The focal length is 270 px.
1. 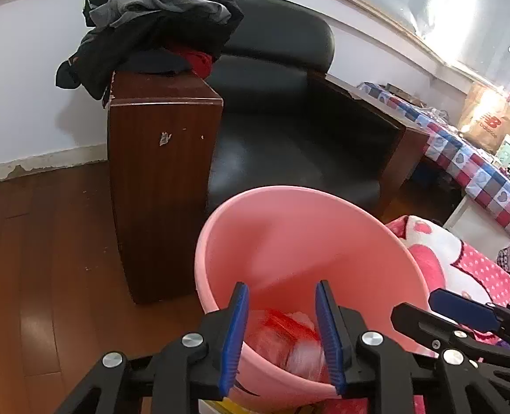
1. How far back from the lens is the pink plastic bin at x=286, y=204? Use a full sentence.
Relative to the camera, the pink plastic bin at x=286, y=204 sits at a depth of 302 mm.
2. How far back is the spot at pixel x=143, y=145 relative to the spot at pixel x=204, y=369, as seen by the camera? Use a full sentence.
The extra depth of the spot at pixel x=143, y=145 over the spot at pixel x=204, y=369 is 321 mm.
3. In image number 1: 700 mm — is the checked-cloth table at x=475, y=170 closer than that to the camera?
No.
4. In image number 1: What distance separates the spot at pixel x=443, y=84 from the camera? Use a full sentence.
Seen from the camera, the spot at pixel x=443, y=84 lies at a depth of 1667 mm.
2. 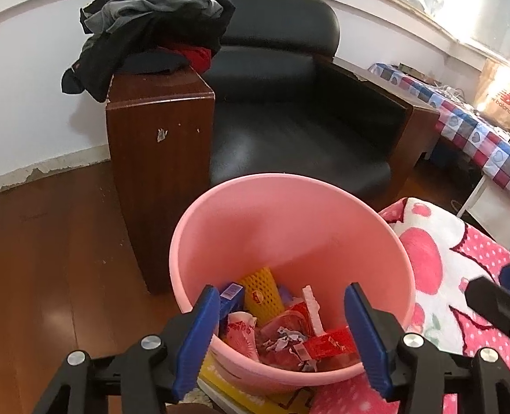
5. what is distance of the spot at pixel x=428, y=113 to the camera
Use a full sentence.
The spot at pixel x=428, y=113 appears at a camera distance of 647 mm.
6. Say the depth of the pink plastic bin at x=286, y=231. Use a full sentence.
From the look of it, the pink plastic bin at x=286, y=231 is 346 mm from the camera.
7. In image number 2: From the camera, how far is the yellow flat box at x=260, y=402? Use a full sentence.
Looking through the camera, the yellow flat box at x=260, y=402 is about 312 mm away.
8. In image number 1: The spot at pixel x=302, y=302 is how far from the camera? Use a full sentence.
In camera coordinates, the spot at pixel x=302, y=302 has a depth of 381 mm.
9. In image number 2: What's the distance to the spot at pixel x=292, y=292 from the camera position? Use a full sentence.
The camera is separated from the spot at pixel x=292, y=292 by 399 mm.
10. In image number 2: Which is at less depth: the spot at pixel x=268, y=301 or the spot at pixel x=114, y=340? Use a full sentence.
Looking at the spot at pixel x=268, y=301 and the spot at pixel x=114, y=340, what sits nearer the lens is the spot at pixel x=268, y=301.
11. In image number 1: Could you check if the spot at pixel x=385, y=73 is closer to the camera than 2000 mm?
Yes.
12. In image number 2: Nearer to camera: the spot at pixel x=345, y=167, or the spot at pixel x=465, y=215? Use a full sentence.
The nearer to the camera, of the spot at pixel x=345, y=167 and the spot at pixel x=465, y=215, is the spot at pixel x=345, y=167.
